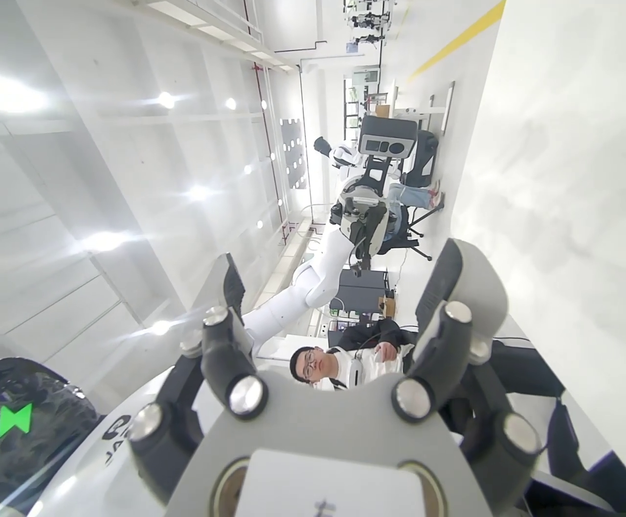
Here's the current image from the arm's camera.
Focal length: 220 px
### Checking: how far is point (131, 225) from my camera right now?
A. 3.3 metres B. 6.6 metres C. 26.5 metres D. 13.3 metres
A. 3.3 metres

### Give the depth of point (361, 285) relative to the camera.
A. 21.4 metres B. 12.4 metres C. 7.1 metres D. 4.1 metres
D. 4.1 metres

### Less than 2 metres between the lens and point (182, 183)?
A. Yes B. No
B. No

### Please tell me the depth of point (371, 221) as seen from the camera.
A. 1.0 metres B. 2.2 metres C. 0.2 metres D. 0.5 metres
C. 0.2 metres

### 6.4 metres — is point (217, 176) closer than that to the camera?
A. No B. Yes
B. Yes

